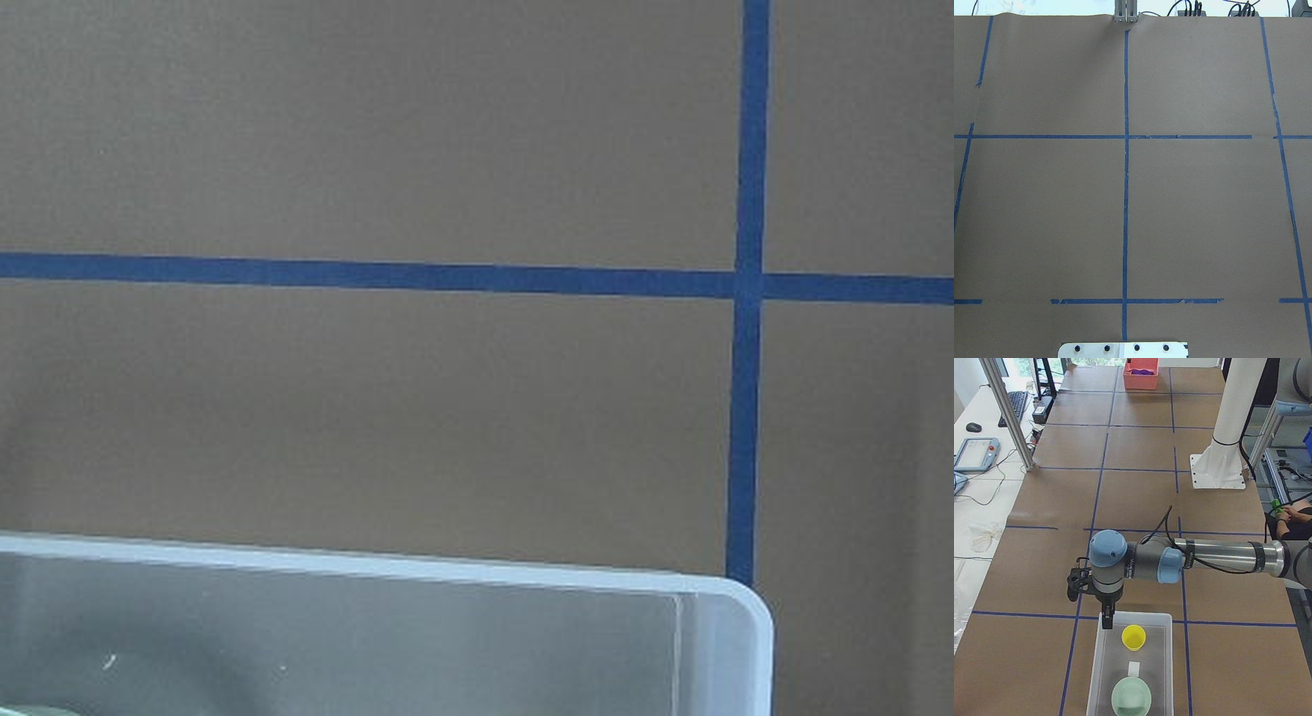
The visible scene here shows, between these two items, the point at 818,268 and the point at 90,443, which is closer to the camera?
the point at 818,268

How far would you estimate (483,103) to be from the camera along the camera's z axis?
0.382 metres

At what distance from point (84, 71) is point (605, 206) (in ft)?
0.691

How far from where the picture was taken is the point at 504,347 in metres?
0.370

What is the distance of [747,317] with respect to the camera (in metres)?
0.360

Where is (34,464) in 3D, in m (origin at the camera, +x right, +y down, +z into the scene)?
(-0.169, 0.041, 0.388)

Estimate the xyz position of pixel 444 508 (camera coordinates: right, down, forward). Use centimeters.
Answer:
(-1.2, 5.5, 36.6)

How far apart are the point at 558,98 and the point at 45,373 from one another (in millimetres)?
222

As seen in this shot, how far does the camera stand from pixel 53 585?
0.380 metres

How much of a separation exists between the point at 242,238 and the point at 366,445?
0.093m

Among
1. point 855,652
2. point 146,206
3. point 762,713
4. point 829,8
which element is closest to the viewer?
point 762,713

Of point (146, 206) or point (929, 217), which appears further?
point (146, 206)

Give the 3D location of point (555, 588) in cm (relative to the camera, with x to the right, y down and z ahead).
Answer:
(2.9, 8.4, 35.6)

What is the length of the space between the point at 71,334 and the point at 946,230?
33.0cm

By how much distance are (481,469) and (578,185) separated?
11.2 centimetres

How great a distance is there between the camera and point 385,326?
0.377 m

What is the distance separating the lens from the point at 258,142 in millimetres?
391

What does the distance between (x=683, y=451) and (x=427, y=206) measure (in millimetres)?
133

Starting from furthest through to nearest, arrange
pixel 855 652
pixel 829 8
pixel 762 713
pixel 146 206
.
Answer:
1. pixel 146 206
2. pixel 829 8
3. pixel 855 652
4. pixel 762 713

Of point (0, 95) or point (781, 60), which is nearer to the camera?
point (781, 60)

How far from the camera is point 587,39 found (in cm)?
37.9

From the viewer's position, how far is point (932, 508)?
34.4 cm

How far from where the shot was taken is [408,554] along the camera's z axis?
0.366 m
